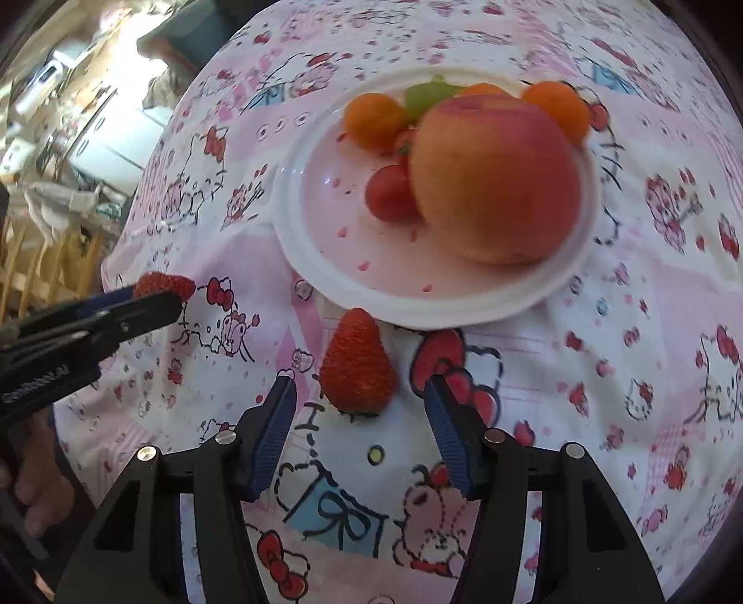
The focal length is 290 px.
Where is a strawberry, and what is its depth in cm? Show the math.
Position in the image: (357, 374)
Endpoints: (341, 410), (378, 331)
Apparent span = sqrt((378 - 341)^2 + (410 - 331)^2) = 87 px
Physical span: about 3.8 cm
Distance = focal length * physical span / apparent span = 290 * 3.8 / 87 = 12.7 cm
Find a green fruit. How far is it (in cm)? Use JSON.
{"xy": [421, 97], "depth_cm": 15.4}
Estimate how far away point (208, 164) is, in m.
0.235
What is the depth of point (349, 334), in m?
0.121
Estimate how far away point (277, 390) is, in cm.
10.4
